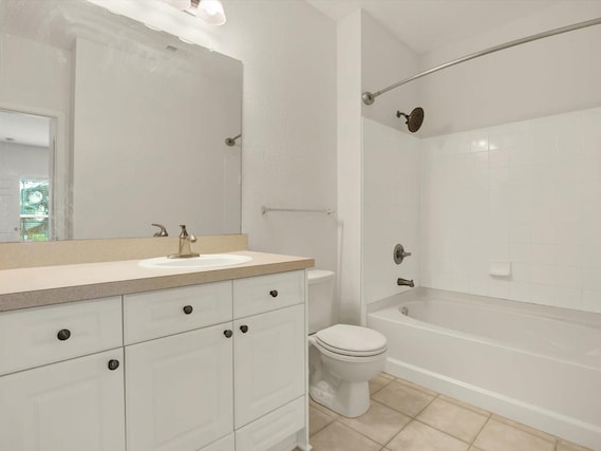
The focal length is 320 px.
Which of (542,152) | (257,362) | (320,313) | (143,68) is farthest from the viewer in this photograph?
(542,152)

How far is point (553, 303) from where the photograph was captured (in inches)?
87.5

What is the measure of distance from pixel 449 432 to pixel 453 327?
1100mm

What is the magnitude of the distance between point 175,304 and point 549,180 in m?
2.56

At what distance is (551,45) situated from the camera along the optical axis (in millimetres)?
2310

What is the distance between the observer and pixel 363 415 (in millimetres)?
1751

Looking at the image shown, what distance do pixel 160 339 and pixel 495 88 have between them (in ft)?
9.64

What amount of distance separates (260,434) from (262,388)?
19 centimetres

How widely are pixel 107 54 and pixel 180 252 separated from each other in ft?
3.05

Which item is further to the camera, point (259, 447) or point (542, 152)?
point (542, 152)

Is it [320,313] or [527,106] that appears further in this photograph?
[527,106]

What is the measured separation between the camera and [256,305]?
1263mm

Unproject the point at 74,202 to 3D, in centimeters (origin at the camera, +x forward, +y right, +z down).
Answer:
(133, -93, -10)

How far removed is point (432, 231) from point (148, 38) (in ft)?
8.19

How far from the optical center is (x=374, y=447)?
150cm

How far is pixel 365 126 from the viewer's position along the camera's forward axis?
2335mm

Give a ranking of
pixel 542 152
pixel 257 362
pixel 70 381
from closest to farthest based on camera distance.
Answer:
1. pixel 70 381
2. pixel 257 362
3. pixel 542 152

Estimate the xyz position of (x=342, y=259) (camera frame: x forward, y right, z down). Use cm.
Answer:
(242, 32, 26)

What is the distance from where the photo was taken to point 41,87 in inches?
49.4

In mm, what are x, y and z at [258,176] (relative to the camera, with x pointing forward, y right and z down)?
(1939, -254, -294)

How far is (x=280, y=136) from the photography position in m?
2.06

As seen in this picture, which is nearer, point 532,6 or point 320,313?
point 320,313

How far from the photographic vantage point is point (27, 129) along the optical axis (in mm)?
1242
